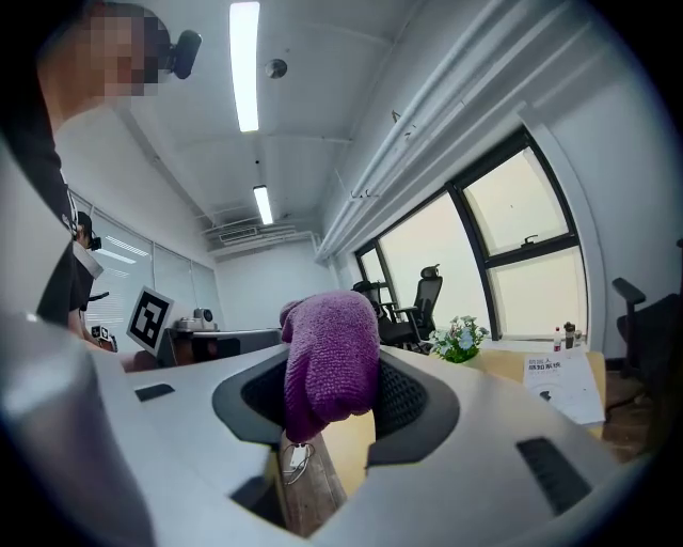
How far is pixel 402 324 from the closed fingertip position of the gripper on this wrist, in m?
1.988

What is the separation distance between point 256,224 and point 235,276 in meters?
1.466

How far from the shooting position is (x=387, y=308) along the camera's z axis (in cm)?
200.0

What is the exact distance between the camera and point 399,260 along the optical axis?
8.363ft

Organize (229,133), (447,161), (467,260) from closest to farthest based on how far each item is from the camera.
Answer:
(447,161) < (467,260) < (229,133)

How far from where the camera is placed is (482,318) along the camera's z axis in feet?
4.416

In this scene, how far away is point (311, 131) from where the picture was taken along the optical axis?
1.920 m

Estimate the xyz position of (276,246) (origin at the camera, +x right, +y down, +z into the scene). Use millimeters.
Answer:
(-1630, -607, 4317)

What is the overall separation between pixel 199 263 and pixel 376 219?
12.061 ft

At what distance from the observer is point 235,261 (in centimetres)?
393.0

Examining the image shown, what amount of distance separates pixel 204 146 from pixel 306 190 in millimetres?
2126

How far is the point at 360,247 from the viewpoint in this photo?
3.525 meters

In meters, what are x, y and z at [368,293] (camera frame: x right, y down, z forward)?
(0.536, 0.408, 2.561)

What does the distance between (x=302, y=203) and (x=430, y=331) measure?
3.655 m

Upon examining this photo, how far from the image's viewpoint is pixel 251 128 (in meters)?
1.210

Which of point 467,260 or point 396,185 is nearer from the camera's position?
point 467,260

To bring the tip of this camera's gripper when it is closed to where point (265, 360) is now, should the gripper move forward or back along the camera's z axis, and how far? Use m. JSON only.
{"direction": "back", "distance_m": 0.035}

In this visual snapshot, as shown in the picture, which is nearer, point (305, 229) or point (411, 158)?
point (411, 158)

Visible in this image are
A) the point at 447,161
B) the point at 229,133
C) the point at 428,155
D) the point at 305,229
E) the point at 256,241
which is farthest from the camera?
the point at 305,229

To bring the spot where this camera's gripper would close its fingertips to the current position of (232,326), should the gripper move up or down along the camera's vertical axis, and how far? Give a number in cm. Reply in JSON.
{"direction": "down", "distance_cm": 143.7}

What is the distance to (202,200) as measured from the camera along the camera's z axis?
249.3 cm

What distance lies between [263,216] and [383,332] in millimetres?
2859

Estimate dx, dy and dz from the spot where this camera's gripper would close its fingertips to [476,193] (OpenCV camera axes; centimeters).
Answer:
(135.2, -76.1, 106.2)

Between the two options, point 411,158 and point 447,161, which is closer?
point 447,161

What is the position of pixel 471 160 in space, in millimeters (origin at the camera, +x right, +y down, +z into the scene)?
(1186, -939, 1005)

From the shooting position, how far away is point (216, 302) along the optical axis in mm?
3346

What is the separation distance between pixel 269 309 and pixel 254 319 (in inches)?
18.79
